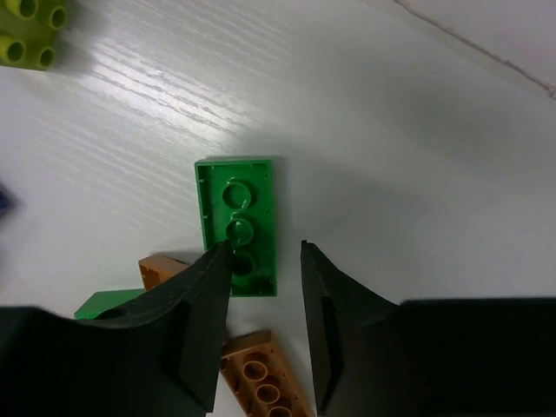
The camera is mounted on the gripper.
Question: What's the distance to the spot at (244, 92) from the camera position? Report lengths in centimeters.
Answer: 14.4 centimeters

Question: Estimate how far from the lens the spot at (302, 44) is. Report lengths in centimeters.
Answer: 13.7 centimeters

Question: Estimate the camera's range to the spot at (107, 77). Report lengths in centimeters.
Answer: 14.4 centimeters

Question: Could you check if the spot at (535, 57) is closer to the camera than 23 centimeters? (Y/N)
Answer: Y

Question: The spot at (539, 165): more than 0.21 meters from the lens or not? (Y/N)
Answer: N

